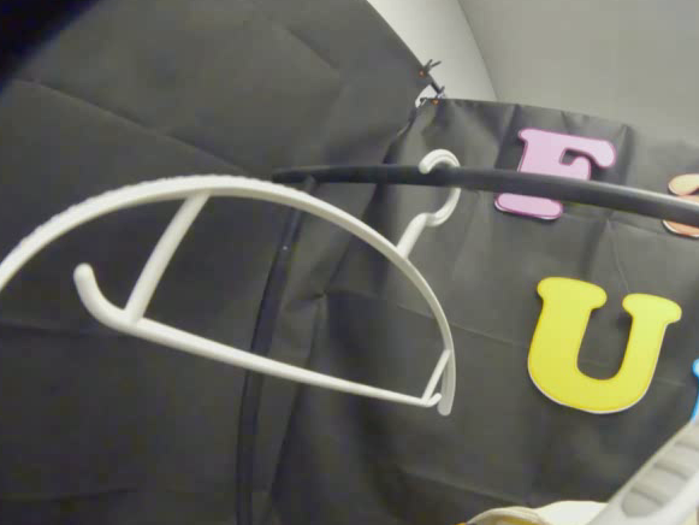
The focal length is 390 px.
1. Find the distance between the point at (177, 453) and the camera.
72.0 centimeters
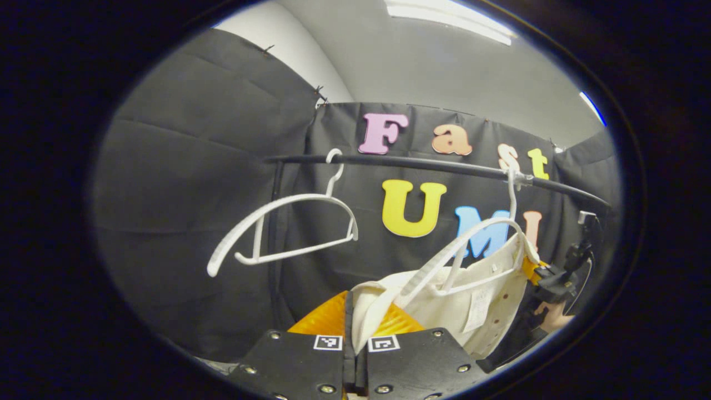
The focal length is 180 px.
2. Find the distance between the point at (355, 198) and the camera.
94.5 centimeters
